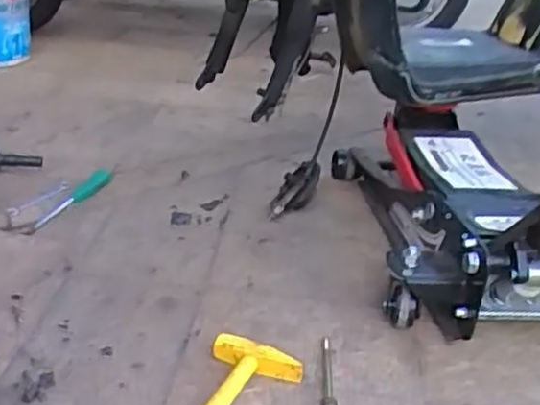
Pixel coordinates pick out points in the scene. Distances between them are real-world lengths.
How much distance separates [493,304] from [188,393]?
1.310 ft

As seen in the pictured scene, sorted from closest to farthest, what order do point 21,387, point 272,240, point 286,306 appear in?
point 21,387, point 286,306, point 272,240

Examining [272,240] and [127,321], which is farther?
[272,240]

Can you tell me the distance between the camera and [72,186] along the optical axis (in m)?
1.26

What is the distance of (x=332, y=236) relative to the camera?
1.16 m

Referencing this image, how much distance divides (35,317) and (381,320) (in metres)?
0.46

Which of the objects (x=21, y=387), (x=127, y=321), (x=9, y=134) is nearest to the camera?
(x=21, y=387)

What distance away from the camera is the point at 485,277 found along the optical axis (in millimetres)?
888

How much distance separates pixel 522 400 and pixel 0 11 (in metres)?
1.55

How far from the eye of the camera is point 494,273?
88.4cm

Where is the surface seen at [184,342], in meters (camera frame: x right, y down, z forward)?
(-0.111, 0.181, 0.892)

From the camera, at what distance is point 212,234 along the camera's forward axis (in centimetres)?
114.5

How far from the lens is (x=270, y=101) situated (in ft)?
3.68

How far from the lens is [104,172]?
1306mm

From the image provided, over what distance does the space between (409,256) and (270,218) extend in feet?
1.14

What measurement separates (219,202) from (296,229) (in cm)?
16.7

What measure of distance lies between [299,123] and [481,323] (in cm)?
73.5

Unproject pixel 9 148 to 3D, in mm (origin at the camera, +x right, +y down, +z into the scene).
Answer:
(-528, -110, 1384)

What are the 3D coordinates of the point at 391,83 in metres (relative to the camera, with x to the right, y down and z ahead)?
(0.178, -0.174, 1.092)

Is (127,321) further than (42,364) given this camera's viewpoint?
Yes

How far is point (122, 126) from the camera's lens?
1506mm

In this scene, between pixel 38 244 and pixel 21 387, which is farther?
pixel 38 244

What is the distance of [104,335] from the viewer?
0.88 m
